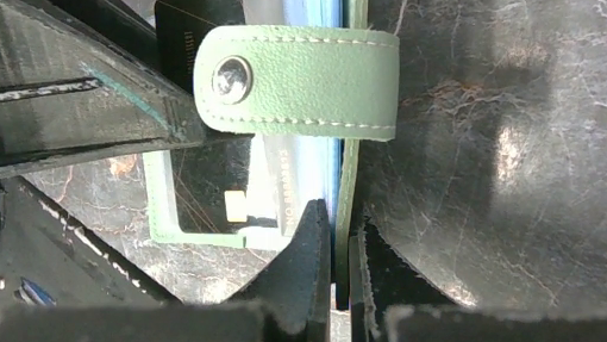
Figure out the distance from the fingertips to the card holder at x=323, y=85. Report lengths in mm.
56

